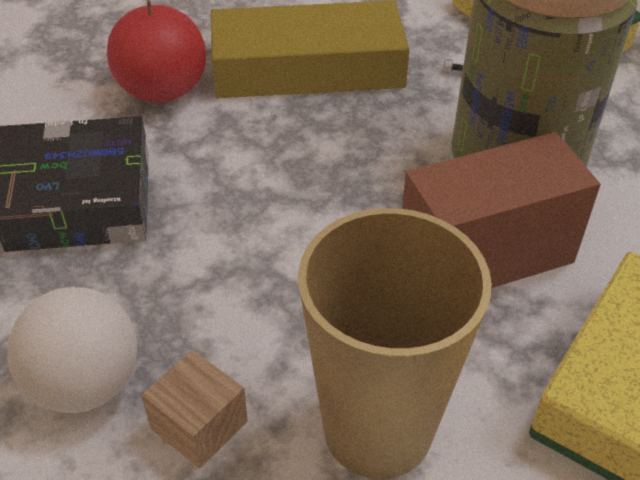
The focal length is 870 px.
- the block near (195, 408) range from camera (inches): 14.8
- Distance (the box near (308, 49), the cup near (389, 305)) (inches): 9.1
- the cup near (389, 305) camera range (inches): 14.9
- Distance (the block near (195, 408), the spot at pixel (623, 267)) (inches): 8.5
